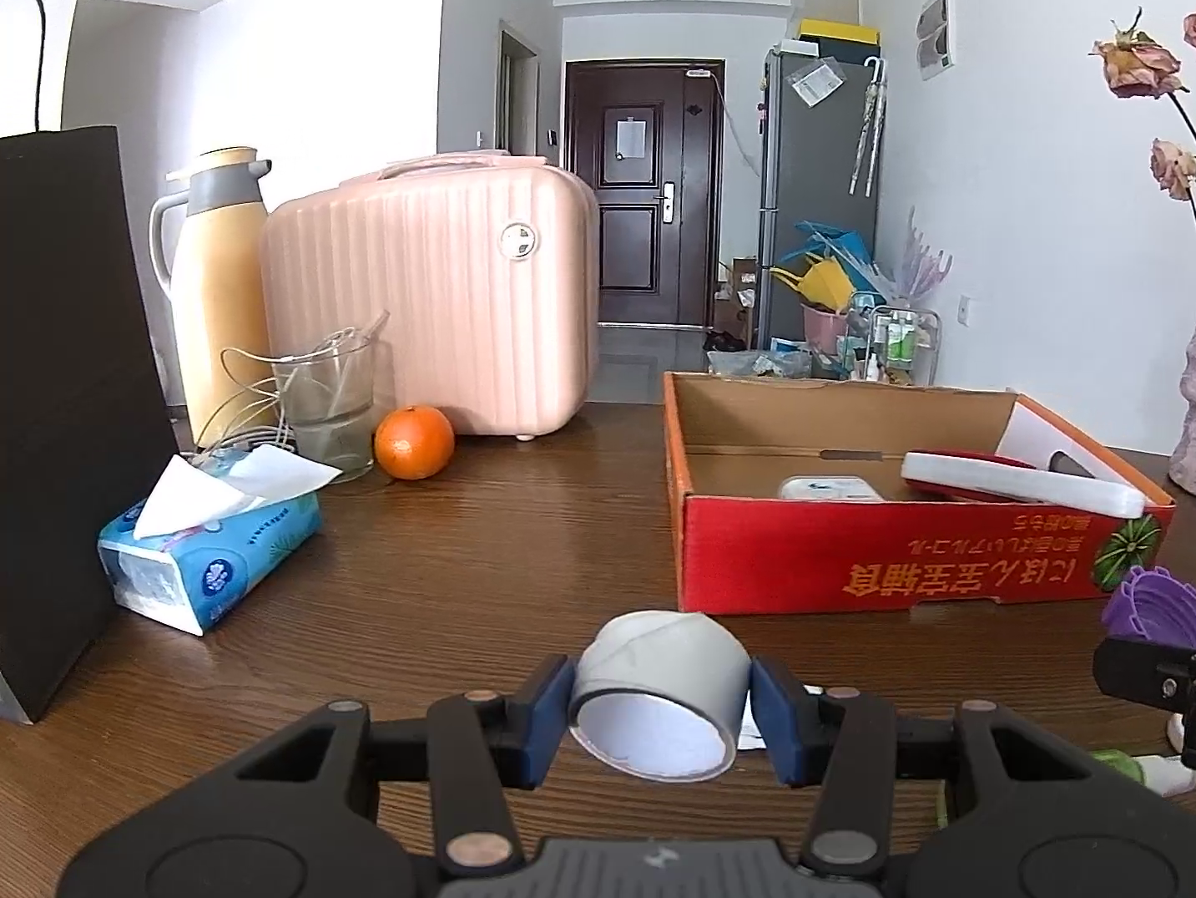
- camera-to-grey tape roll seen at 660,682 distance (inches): 5
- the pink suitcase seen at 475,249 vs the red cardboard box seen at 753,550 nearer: red cardboard box
